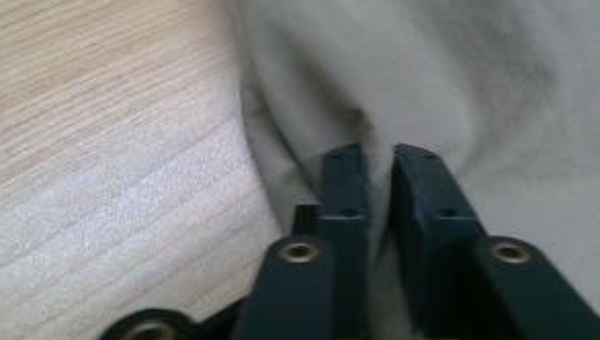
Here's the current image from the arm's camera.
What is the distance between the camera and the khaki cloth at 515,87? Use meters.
0.110
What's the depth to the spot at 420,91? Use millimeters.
109
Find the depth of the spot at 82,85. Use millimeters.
122
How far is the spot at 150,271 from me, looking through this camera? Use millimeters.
107
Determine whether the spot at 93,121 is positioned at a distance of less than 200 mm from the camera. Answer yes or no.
Yes.
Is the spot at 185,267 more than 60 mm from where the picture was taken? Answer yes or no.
Yes.
